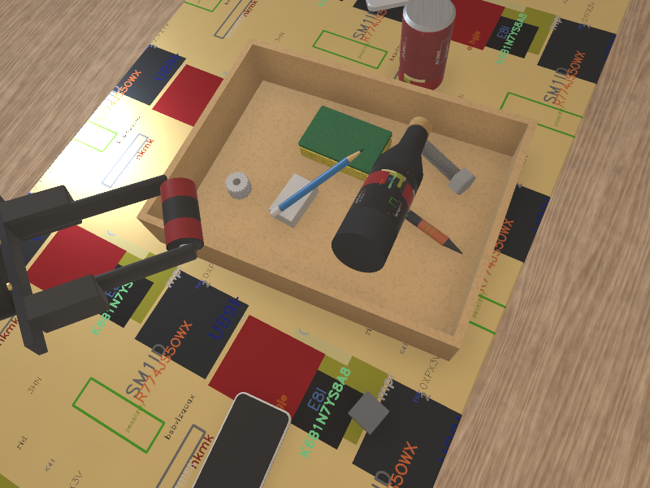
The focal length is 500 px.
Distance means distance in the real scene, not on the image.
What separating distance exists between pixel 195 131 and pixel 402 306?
0.343 meters

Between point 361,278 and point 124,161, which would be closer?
point 361,278

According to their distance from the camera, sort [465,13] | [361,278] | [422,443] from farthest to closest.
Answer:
[465,13], [361,278], [422,443]

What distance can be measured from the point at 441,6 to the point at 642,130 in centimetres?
143.6

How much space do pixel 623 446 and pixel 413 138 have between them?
1207 mm

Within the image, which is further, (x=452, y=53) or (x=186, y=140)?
(x=452, y=53)

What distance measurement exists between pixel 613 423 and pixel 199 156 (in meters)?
1.331

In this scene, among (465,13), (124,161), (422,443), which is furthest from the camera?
(465,13)

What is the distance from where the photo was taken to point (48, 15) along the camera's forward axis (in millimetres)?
2169

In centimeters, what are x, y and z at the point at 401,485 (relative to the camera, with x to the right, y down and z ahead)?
(8.2, 25.7, 52.8)

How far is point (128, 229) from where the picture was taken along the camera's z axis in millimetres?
677

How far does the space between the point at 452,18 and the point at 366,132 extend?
175mm

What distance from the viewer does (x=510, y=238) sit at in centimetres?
62.6

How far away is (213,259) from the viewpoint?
625 mm

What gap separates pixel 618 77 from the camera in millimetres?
1797

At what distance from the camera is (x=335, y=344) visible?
592mm

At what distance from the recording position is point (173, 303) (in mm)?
630

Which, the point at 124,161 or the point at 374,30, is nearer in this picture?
the point at 124,161

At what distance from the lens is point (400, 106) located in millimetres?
672

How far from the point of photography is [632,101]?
175.3cm

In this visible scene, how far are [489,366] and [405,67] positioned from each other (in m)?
1.031

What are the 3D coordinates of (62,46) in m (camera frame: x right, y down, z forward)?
(-1.103, -0.829, 2.089)

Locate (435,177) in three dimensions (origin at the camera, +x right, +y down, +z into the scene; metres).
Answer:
(0.149, -0.089, 0.665)
